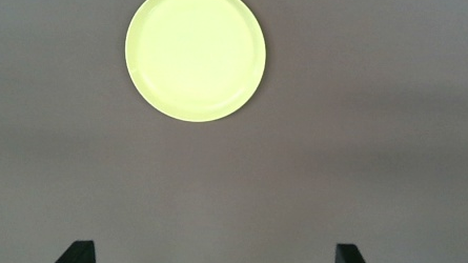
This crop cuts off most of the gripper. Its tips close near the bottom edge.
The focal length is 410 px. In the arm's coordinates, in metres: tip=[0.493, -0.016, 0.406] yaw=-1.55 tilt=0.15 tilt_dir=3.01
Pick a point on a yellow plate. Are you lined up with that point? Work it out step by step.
Yellow plate: pixel (195, 51)
Going straight down, the gripper lands at: (242, 70)
Gap right in the picture: about -0.064 m
Gap up in the picture: about 0.026 m
Picture right, in the arm's axes = (cos(yaw), sin(yaw)) = (cos(-1.55), sin(-1.55)) = (0.021, -1.000)
Picture up, in the arm's axes = (-sin(yaw), cos(yaw)) = (1.000, 0.021)
Move = gap right * picture right + gap up * picture up = -0.064 * (0.021, -1.000) + 0.026 * (1.000, 0.021) = (0.025, 0.065) m
Goal = tip + move = (0.493, -0.016) + (0.025, 0.065) = (0.518, 0.049) m
Distance to move = sqrt(0.025^2 + 0.065^2) = 0.070 m
Lined up (within 0.02 m)? 0.070 >= 0.02, so no
